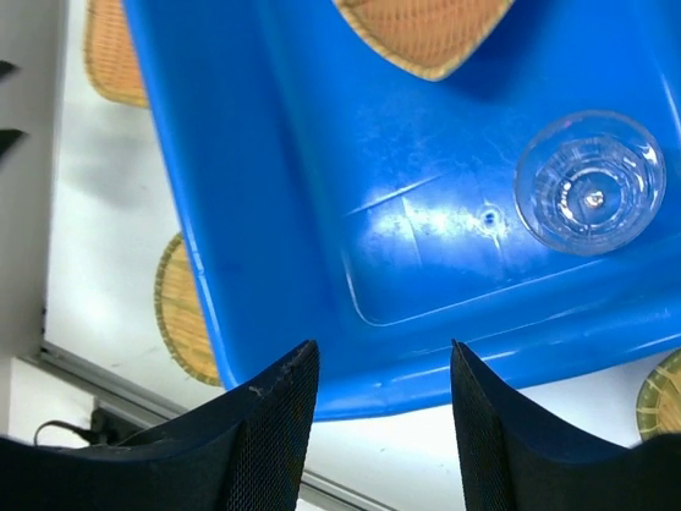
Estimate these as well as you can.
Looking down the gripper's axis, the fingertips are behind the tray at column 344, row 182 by 11.1 in.
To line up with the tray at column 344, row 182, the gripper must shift left.
